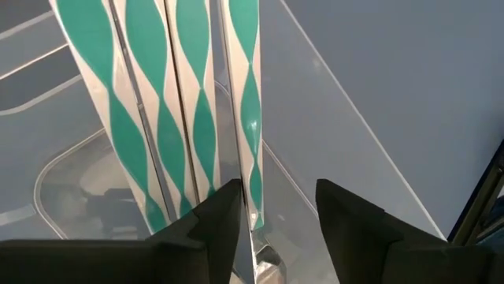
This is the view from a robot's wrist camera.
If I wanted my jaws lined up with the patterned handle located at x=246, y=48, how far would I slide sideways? Left 1.3 centimetres.
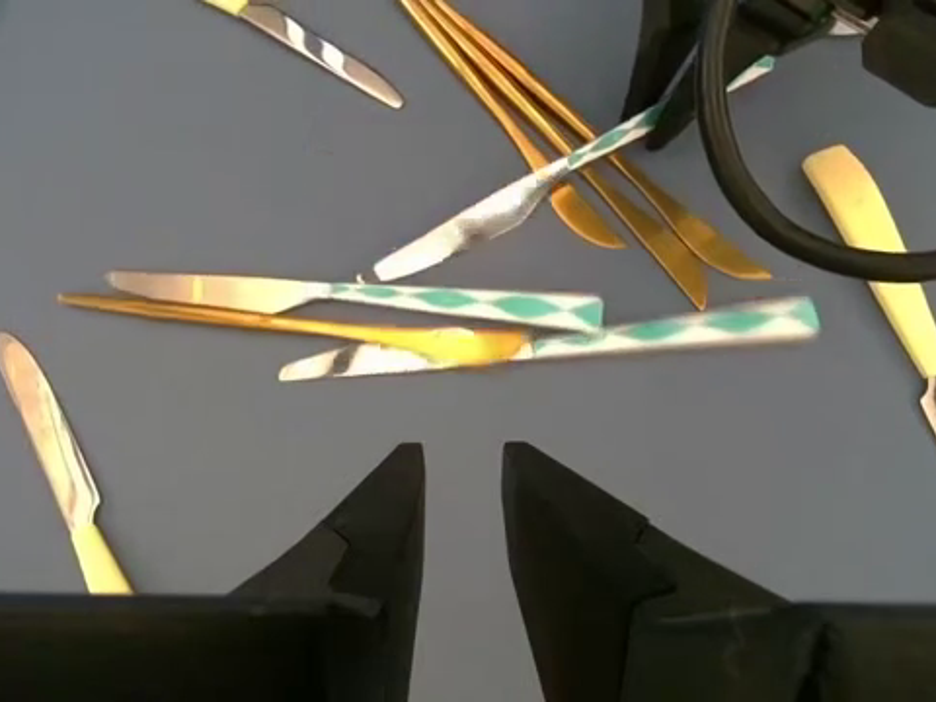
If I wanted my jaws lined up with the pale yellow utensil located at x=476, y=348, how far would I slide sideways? Right 2.2 centimetres.
